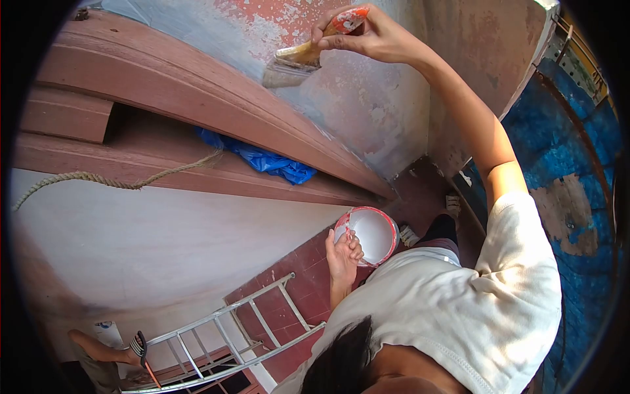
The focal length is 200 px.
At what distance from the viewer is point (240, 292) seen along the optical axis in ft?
6.61

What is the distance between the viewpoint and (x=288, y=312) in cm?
160.4

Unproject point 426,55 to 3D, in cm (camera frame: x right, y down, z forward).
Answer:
(11.6, -15.7, 15.7)

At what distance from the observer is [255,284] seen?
73.37 inches

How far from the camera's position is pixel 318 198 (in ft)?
1.62

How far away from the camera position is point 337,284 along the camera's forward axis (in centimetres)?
38.8

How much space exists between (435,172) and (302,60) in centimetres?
124.4

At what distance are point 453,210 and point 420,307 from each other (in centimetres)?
115.8

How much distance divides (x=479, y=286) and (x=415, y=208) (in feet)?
4.14

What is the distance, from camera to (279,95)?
315 mm

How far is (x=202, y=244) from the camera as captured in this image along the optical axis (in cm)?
64.0

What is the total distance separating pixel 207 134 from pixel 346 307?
32.2 cm

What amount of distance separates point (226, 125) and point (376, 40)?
0.18 metres

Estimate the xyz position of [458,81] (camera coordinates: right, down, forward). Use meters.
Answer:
(0.165, -0.140, 0.168)

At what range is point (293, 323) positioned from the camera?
1.58 metres

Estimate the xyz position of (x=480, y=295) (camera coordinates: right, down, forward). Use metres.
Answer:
(0.155, 0.094, 0.132)

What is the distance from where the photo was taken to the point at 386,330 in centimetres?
17.9
